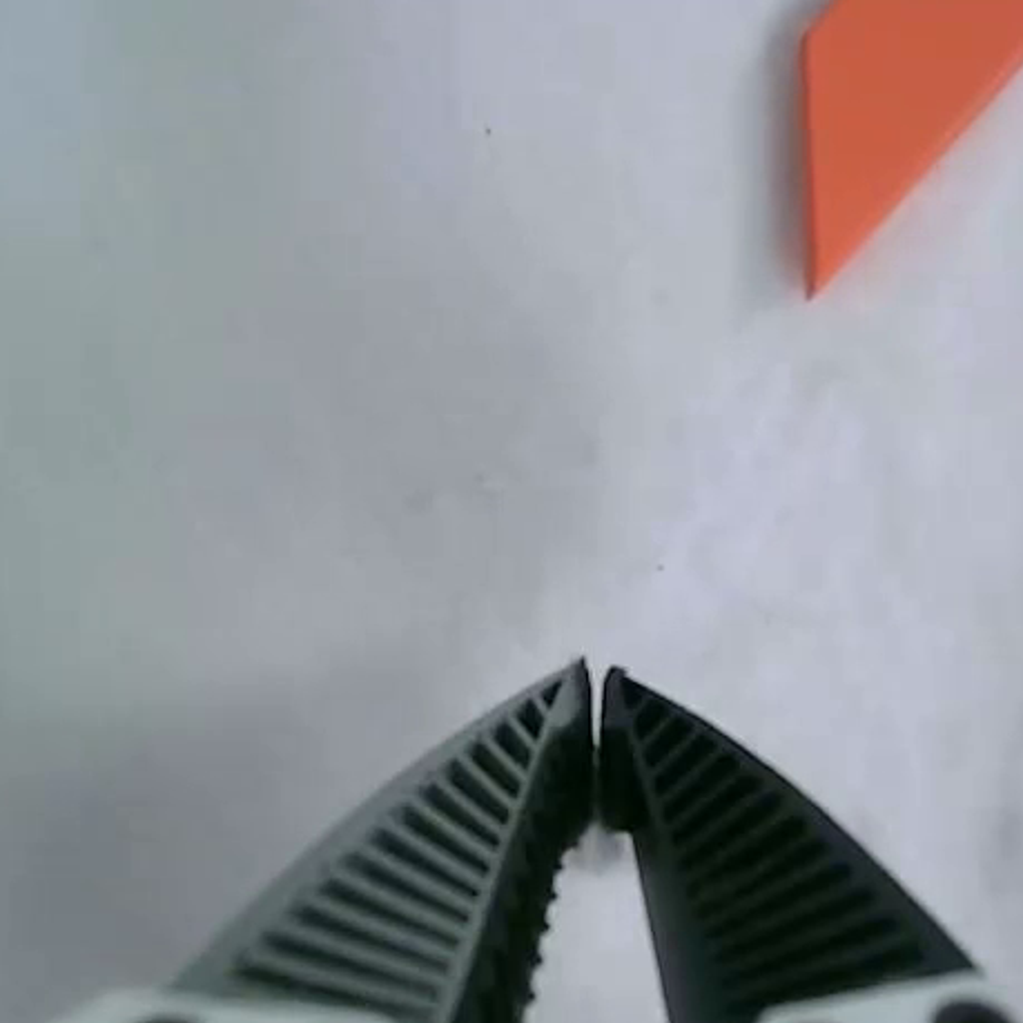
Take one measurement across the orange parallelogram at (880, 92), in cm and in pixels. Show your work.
Actual size ≈ 2.5 cm
Edges: (806, 26), (946, 151)
Apparent size = √((946 − 806)² + (151 − 26)²) = 188 px
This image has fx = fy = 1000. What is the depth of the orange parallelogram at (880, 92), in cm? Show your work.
Distance = focal length × actual size / apparent size = 1000 × 2.5 / 188 = 13.3 cm
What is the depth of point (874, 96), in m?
0.136
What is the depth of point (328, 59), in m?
0.150
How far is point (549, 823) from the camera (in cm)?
10.6
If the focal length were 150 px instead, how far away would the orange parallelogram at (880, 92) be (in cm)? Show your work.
Distance = focal length × actual size / apparent size = 150 × 2.5 / 188 = 2.0 cm
